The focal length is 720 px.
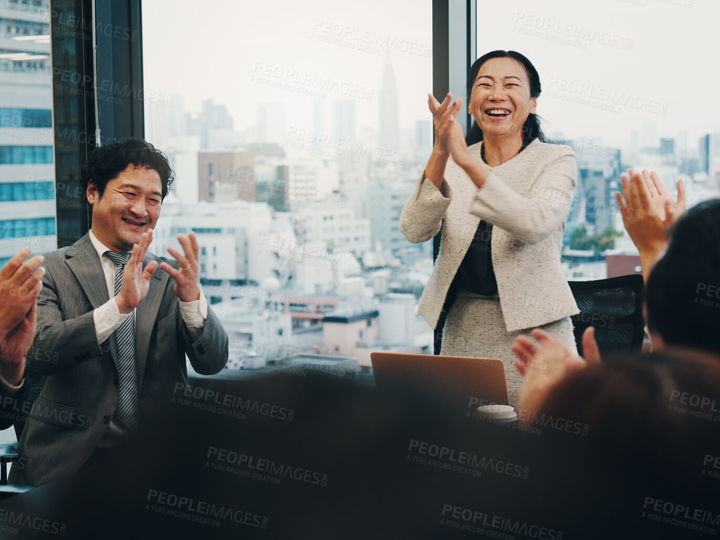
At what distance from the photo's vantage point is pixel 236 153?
3195mm

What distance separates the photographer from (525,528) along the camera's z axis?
1.76ft

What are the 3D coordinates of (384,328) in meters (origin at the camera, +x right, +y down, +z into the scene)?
(0.10, 0.24, 2.93)

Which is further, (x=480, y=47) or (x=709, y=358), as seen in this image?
(x=480, y=47)

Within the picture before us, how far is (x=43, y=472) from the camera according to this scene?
1.84 metres

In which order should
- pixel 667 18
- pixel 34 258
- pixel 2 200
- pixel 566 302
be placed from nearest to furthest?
pixel 34 258 < pixel 566 302 < pixel 667 18 < pixel 2 200

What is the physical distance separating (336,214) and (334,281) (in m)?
0.28

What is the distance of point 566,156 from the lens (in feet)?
6.83

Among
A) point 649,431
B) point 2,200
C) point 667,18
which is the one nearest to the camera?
point 649,431

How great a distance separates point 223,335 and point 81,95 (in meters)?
1.89

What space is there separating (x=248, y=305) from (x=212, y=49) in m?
1.18

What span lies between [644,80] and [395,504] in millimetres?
2329

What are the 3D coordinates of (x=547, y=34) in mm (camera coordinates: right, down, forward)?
(679, -857, 2656)

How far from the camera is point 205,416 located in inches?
23.3

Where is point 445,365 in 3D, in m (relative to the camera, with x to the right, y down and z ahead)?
(0.18, 0.20, 1.51)

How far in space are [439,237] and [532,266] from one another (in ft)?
2.49

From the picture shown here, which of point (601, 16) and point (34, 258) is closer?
point (34, 258)

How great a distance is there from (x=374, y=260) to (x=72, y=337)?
1382mm

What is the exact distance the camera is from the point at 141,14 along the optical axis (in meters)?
3.50

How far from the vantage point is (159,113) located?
341 centimetres

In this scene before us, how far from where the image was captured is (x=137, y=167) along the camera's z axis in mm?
2153

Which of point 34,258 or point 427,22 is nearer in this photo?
point 34,258

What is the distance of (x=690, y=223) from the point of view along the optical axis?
92 centimetres
